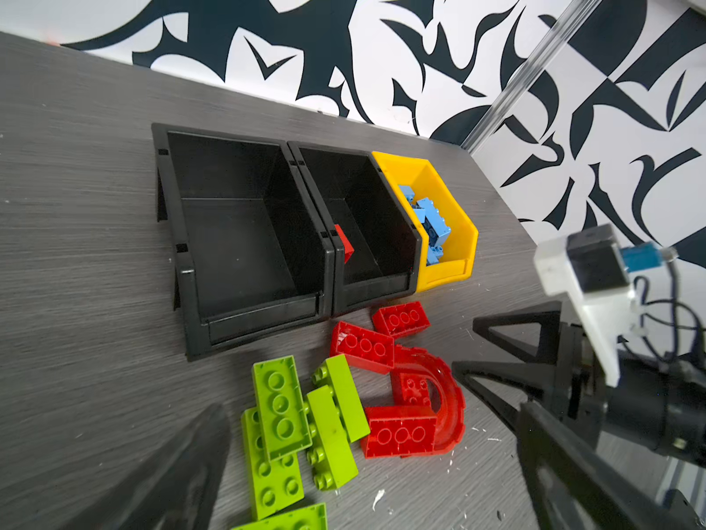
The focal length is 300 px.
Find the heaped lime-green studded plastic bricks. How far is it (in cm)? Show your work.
Position in the image: (302, 426)
Opposite edges: (258, 412), (304, 404)
Apparent span = sqrt((304 - 258)**2 + (412 - 404)**2) = 47 px
True span ~ 3.4 cm
Distance from the camera = focal length * true span / apparent span = 300 * 3.4 / 47 = 21.7 cm
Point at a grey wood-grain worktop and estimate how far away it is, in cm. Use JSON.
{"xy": [49, 229], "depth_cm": 24.8}
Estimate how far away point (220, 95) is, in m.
0.463
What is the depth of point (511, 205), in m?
0.815
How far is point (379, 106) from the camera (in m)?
0.656
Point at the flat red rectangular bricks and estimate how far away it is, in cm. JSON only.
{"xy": [361, 344], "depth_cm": 30.7}
